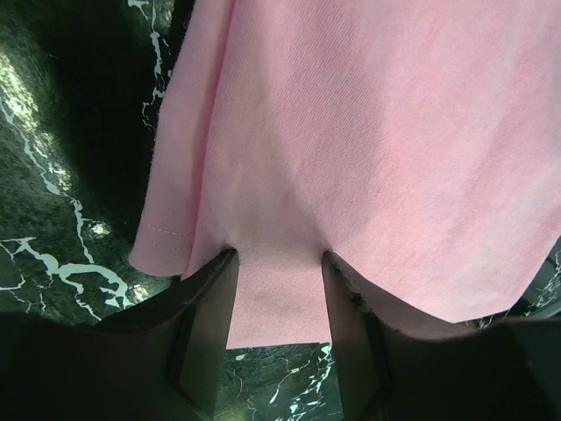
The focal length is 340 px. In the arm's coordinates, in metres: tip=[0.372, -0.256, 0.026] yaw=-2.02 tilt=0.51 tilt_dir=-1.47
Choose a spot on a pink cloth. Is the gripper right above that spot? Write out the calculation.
Pink cloth: pixel (382, 133)
Spot straight below the gripper: (277, 258)
Error right in the image ≈ 0.043 m
Error up in the image ≈ 0.052 m
Image right, in the arm's axes = (cos(yaw), sin(yaw)) = (cos(-2.02), sin(-2.02)) = (-0.434, -0.901)
Image up, in the arm's axes = (-sin(yaw), cos(yaw)) = (0.901, -0.434)
Move = error right × image right + error up × image up = 0.043 × (-0.434, -0.901) + 0.052 × (0.901, -0.434) = (0.028, -0.061) m
Target = tip + move = (0.372, -0.256) + (0.028, -0.061) = (0.400, -0.317) m
Length of the move = √(0.028² + (-0.061)²) = 0.067 m
Lined up (within 0.02 m)? 0.067 ≥ 0.02, so no
